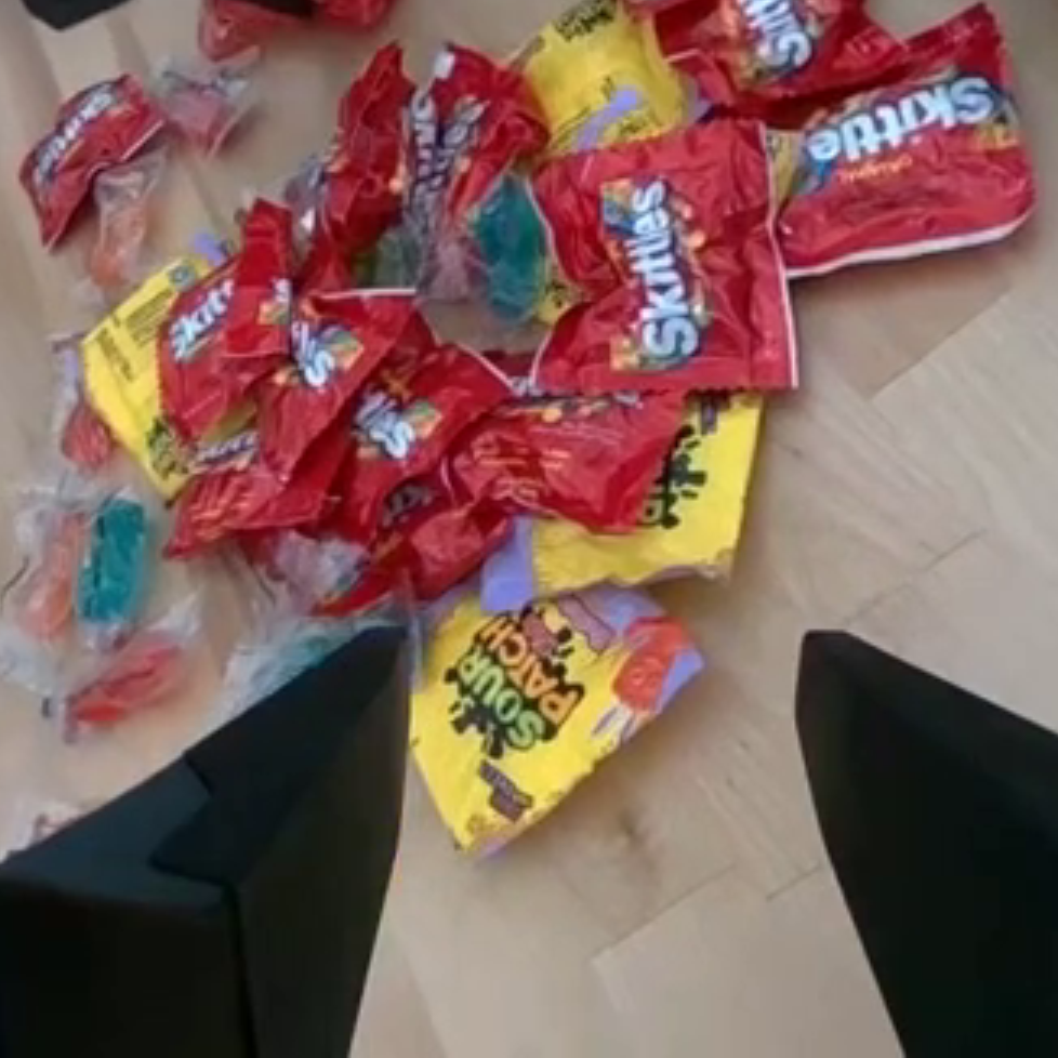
required jaw opening for the yellow packet at x=553, y=679:
8 centimetres
the yellow packet at x=553, y=679 depth (from camera):
28 centimetres
the red packet at x=913, y=176 distance from lens:
28 centimetres
3D distance between the yellow packet at x=553, y=679 and the red packet at x=913, y=176:
17 centimetres
